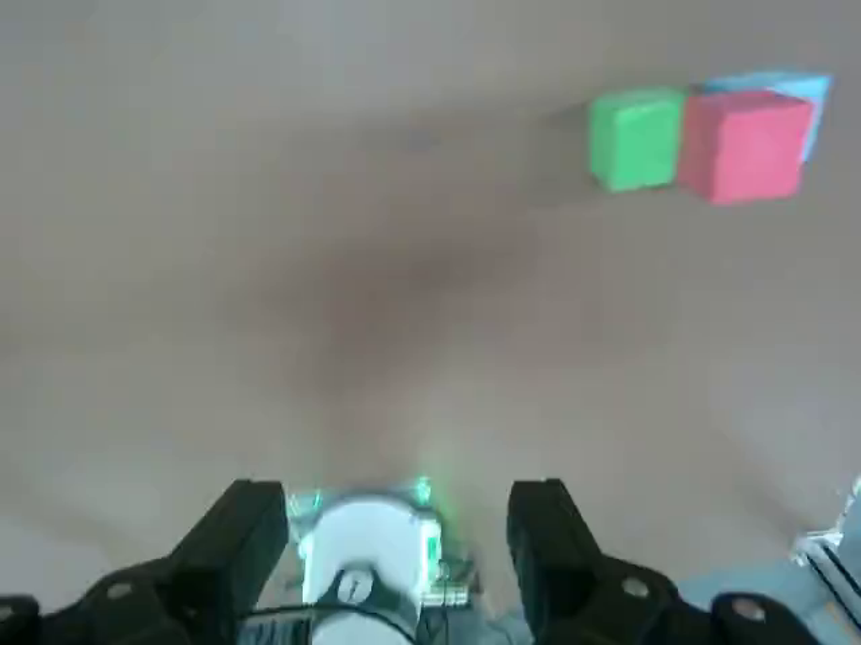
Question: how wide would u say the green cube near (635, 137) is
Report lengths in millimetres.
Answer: 72 mm

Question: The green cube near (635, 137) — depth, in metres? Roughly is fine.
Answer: 0.39 m

